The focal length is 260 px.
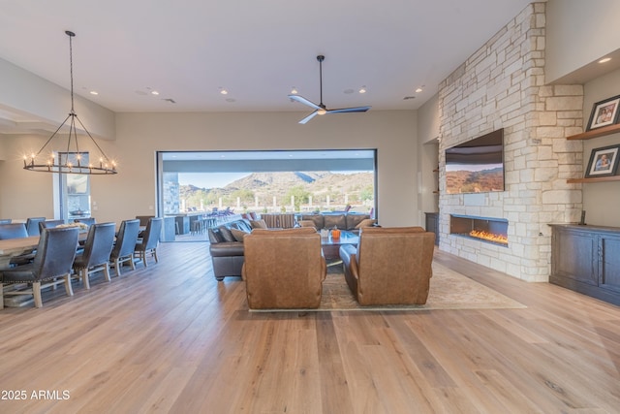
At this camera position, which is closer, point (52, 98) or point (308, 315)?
point (308, 315)

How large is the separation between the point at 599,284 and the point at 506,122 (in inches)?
106

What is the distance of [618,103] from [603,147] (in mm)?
572

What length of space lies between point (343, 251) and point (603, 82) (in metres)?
4.32

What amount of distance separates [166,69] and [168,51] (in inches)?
28.4

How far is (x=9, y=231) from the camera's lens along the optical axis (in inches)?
177

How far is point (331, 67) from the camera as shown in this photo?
541cm

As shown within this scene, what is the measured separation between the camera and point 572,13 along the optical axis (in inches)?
138

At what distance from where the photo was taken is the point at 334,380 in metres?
1.88

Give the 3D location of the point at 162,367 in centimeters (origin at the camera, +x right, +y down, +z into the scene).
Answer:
(-117, 127, 207)

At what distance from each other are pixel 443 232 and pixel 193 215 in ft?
33.5

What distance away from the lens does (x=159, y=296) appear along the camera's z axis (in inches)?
147

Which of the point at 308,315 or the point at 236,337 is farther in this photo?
the point at 308,315

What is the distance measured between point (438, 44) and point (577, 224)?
3682 millimetres

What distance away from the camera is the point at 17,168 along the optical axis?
789cm

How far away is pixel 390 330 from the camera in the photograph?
261 centimetres

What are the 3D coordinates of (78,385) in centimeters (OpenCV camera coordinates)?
(-166, 128, 188)

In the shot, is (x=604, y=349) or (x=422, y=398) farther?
(x=604, y=349)

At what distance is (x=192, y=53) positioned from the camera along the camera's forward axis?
4848mm

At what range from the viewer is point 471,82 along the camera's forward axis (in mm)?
5285

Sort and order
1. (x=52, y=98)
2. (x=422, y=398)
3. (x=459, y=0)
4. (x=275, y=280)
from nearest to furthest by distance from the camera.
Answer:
(x=422, y=398) → (x=275, y=280) → (x=459, y=0) → (x=52, y=98)

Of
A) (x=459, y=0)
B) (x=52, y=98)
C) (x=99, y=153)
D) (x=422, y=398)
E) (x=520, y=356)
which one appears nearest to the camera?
(x=422, y=398)

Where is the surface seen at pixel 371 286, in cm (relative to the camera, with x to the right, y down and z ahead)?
(72, 93, 305)
